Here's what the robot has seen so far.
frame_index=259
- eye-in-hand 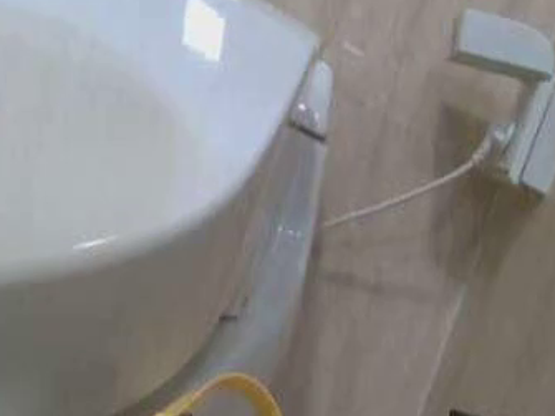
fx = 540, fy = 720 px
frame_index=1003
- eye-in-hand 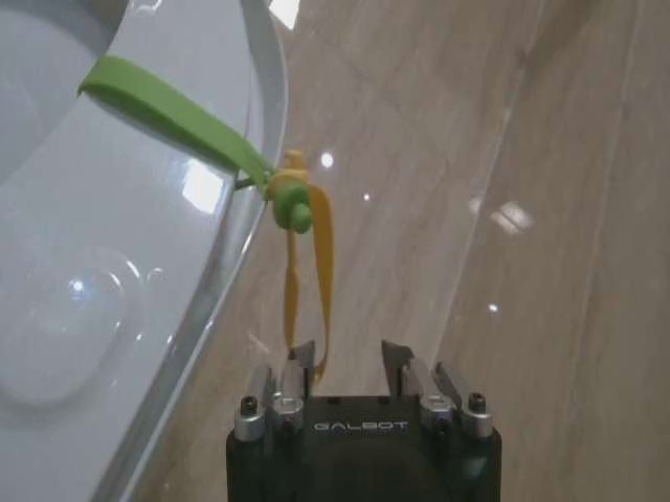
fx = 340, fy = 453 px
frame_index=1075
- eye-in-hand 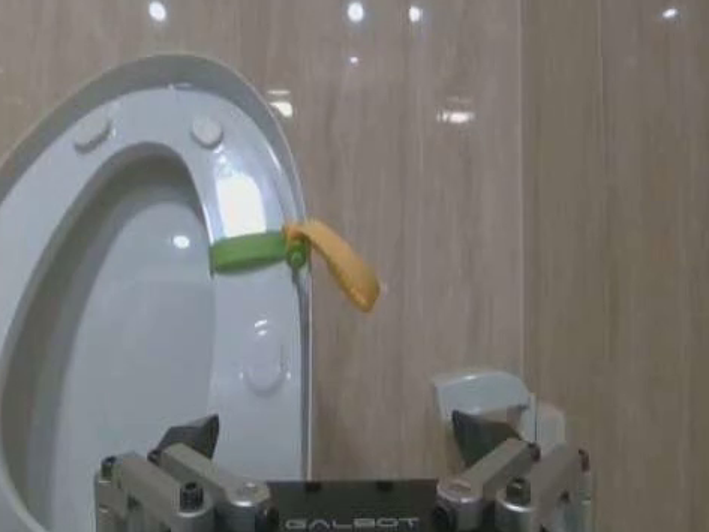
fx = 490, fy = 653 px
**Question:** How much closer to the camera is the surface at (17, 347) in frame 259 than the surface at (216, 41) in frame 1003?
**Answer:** 1.5 inches

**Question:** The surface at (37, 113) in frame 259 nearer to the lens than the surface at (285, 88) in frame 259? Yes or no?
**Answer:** yes

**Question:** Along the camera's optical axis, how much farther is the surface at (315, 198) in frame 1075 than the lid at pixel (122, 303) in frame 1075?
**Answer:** 12.5 inches

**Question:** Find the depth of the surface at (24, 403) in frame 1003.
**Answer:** 4.2 inches

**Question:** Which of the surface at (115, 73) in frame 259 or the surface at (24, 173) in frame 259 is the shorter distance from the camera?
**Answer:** the surface at (24, 173) in frame 259

